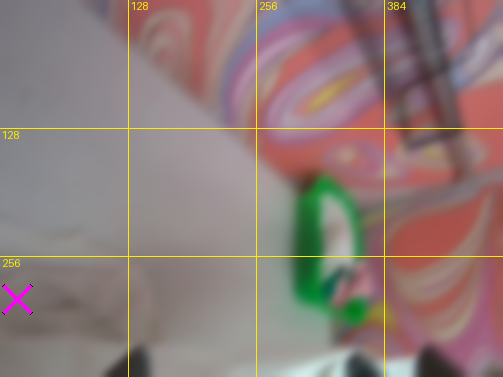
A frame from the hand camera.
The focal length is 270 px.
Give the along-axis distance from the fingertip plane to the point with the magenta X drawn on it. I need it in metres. Approx. 0.173 m
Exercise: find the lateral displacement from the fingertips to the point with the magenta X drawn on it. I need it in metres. 0.295 m left
